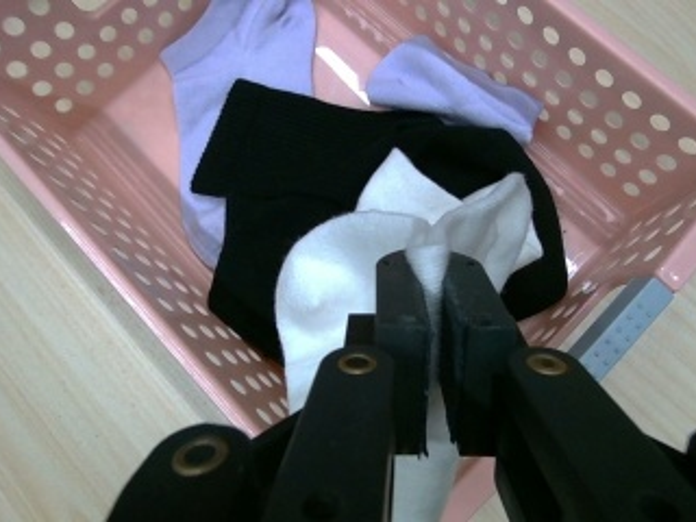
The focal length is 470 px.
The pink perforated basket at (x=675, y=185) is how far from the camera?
7.9 in
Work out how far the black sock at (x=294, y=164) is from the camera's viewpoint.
10.0 in
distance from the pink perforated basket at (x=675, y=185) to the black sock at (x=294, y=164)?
7.3 in
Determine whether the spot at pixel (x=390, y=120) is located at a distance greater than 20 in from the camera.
nope
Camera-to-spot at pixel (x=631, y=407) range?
9.0 in
